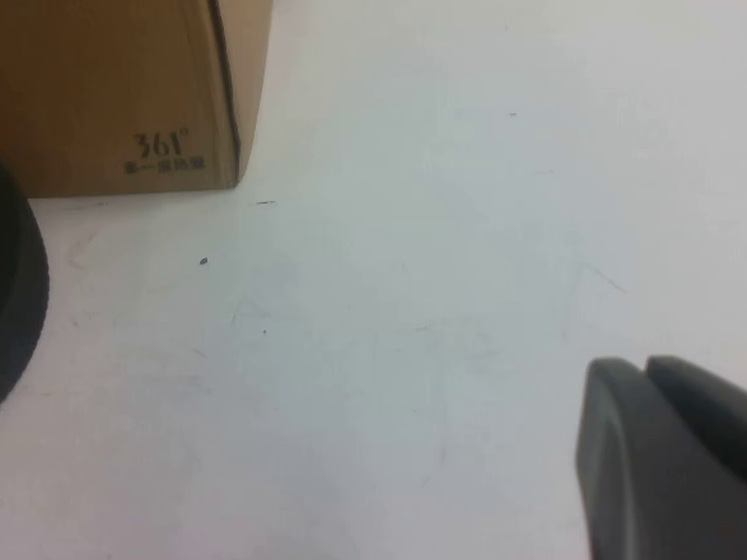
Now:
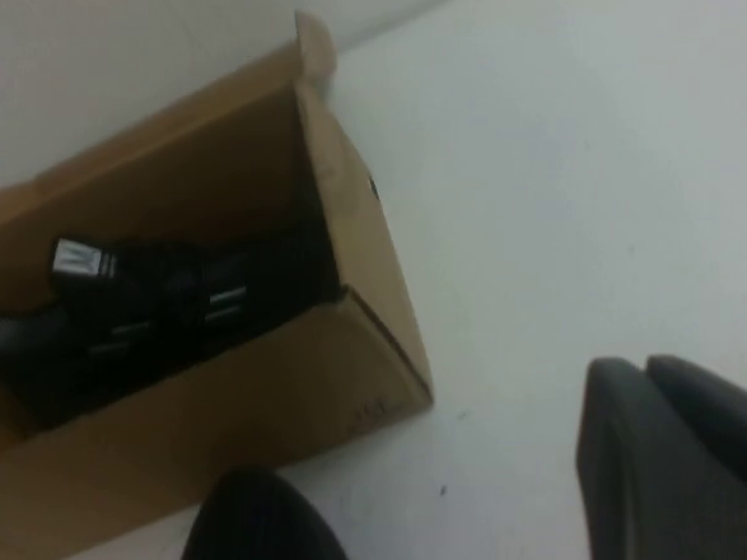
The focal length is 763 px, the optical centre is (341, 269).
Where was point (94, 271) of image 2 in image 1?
out of view
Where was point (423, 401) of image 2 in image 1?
[227, 170]
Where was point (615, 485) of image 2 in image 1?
on the gripper
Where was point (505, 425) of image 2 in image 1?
[309, 224]
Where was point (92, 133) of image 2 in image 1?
out of view
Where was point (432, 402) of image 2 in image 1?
[237, 181]
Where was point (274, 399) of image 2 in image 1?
[47, 55]
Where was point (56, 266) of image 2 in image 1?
out of view
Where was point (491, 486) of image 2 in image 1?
[266, 268]
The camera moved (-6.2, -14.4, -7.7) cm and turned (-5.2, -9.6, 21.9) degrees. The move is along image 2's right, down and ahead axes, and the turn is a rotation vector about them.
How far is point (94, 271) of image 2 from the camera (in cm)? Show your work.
Same point in image 1: out of view, so can't triangulate
Depth by eye ~ 51.8 cm
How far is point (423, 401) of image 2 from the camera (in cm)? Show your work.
Same point in image 1: (227, 170)
Lens distortion: small
Without the rotation = (227, 170) rotated by (5.2, 9.6, -21.9) degrees = (310, 128)
Disparity in y = 128 - 401 = -273 px
Pixels from centre = 128 - 269 = -141 px
Depth = (focal length * move down - pixels from centre * move ahead) / disparity = (763 * (-14.4) - (-141) * (-7.7)) / (-273) = (-10987.2 - 1085.7) / (-273) = -12072.9 / (-273) = 44.2 cm
